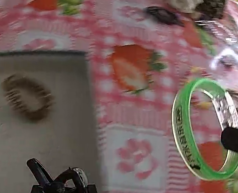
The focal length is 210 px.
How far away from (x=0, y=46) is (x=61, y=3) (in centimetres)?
13.0

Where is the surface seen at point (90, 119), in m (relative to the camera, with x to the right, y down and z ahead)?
(-0.029, 0.024, 0.219)

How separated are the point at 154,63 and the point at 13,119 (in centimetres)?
20.3

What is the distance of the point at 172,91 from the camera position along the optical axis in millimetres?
286

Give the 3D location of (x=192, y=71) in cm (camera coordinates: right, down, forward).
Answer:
(11.6, -4.1, 32.1)

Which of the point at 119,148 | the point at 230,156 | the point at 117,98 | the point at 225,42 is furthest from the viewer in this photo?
the point at 225,42

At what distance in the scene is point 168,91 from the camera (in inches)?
11.17

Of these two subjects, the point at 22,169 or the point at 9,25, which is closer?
the point at 22,169

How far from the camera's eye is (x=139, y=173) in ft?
0.707

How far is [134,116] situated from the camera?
0.815 feet

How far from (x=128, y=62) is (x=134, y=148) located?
0.391 ft

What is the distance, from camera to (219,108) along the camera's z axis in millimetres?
173

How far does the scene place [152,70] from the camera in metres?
0.294

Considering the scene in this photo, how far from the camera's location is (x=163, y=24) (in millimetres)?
363

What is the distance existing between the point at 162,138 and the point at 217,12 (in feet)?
1.142

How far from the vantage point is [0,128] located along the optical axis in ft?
0.622

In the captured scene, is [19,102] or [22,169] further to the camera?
[19,102]
